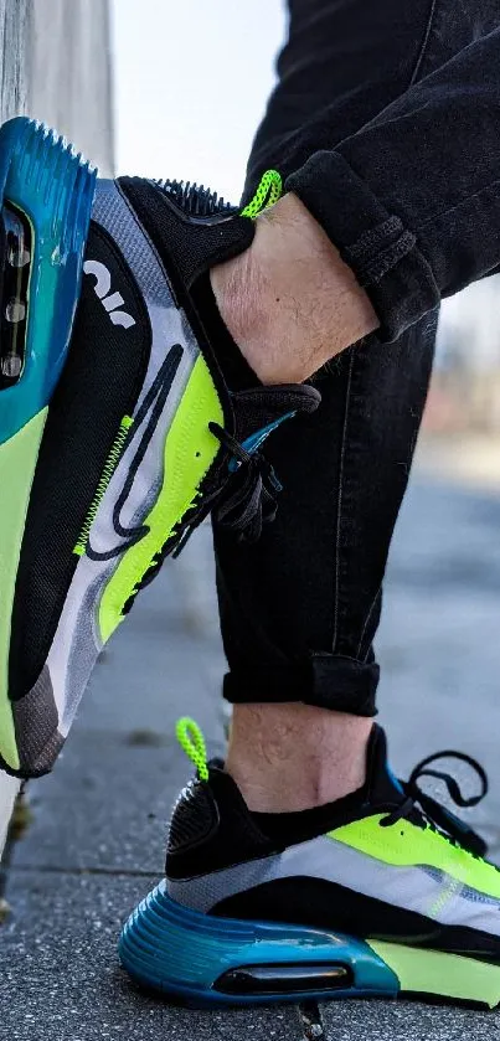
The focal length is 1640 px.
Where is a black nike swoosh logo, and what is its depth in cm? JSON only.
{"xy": [143, 446], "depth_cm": 77.4}
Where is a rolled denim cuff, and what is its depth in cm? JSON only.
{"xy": [367, 241], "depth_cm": 75.2}
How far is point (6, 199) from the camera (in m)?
0.732
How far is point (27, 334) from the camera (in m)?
0.738
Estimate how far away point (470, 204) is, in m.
0.767
